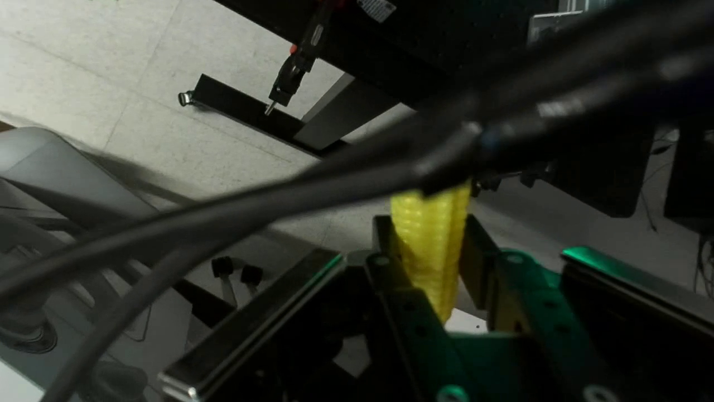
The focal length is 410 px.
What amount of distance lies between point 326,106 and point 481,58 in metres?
0.38

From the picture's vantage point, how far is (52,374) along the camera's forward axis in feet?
0.72

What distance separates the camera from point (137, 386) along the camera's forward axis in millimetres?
260

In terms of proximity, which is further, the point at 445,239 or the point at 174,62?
the point at 174,62

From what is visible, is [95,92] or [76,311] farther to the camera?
[95,92]

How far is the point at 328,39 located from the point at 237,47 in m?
0.83

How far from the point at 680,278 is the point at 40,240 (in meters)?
1.89

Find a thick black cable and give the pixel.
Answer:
[334, 193]

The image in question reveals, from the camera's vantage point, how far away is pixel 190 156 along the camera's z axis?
107.4cm

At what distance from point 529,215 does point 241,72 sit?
990 mm

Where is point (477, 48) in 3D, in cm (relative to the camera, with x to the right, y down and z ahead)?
(12.3, -15.7, 41.9)

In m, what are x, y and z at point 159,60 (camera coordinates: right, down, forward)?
(-0.507, -0.365, 1.052)

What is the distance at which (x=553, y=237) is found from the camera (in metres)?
1.37

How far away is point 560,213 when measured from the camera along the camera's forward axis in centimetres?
137.0

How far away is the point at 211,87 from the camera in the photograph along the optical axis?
1038 mm

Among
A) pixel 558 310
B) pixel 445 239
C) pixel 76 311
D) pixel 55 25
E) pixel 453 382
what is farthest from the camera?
pixel 55 25

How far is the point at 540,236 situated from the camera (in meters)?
1.35

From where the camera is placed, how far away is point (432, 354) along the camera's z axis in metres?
0.08
